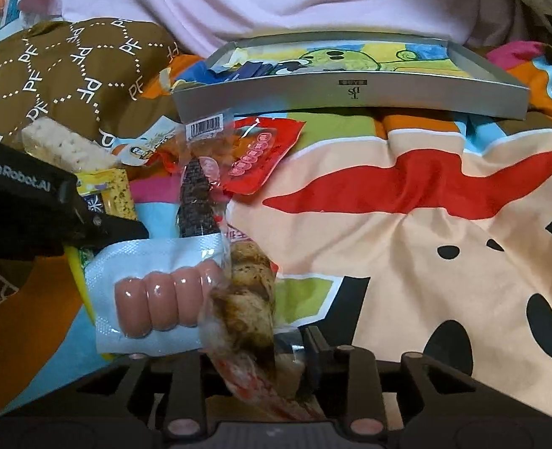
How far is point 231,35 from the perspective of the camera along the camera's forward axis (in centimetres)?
41.9

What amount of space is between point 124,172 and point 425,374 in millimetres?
188

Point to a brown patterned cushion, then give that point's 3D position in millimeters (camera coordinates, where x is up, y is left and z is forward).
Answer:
(51,70), at (206, 280, 282)

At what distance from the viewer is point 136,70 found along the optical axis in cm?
33.5

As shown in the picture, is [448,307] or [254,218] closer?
[448,307]

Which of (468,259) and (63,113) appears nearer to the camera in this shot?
(468,259)

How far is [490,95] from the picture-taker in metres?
0.216

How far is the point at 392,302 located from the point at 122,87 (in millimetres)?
363

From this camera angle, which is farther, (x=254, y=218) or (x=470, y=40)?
(x=470, y=40)

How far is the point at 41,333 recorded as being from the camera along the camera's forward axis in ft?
0.509

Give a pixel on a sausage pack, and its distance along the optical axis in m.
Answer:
(156, 297), 0.134 m

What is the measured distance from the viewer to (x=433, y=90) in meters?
0.229

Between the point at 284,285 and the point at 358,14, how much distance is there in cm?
43.4

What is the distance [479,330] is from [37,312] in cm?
27.8

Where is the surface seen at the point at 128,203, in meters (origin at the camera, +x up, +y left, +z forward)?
(0.015, 0.091, 0.177)

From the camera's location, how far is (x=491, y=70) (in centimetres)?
27.3

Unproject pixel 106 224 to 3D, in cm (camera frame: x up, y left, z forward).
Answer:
(0.2, 8.8, 14.6)

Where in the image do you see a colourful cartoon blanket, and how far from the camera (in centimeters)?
[442,243], 17.3 centimeters

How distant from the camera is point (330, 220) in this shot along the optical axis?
0.203 m

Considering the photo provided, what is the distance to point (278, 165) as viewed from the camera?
0.234 meters
